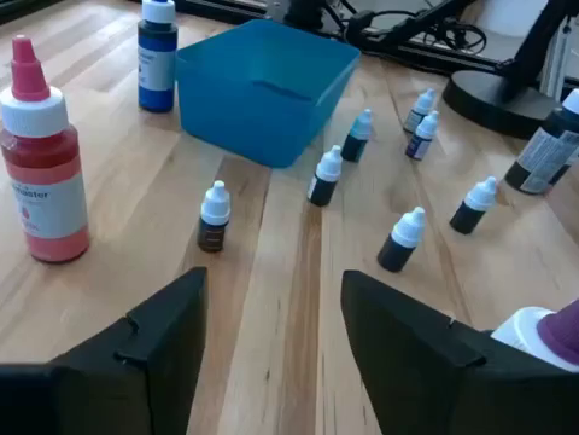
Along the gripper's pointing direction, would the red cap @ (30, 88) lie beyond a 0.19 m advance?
no
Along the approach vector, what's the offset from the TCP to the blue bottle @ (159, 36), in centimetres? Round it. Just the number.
27
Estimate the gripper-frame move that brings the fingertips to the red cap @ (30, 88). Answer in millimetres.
left 103; up 52; forward 78
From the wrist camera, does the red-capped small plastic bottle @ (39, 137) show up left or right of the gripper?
left
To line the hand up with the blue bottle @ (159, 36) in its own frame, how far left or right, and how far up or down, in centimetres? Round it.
left 8; up 9
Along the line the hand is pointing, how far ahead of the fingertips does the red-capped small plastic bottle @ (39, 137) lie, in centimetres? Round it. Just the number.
8
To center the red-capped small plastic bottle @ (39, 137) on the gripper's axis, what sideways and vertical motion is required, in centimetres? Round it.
left 10; up 3
